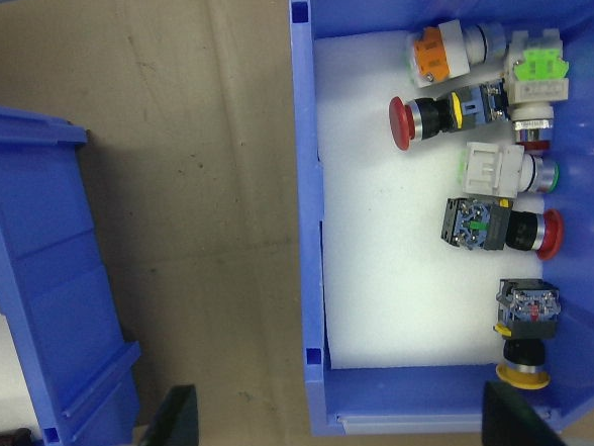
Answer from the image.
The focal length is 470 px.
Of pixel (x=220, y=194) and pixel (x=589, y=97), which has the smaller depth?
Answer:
pixel (x=589, y=97)
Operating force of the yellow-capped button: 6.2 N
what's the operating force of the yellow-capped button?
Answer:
The yellow-capped button's operating force is 6.2 N.
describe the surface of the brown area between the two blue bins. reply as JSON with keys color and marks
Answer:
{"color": "brown", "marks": "small dark specks and faint scuffs"}
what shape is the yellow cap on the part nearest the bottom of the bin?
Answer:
It's round, like a flat disc.
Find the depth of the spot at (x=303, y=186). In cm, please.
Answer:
around 25.9 centimeters
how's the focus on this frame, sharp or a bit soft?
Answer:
a bit soft
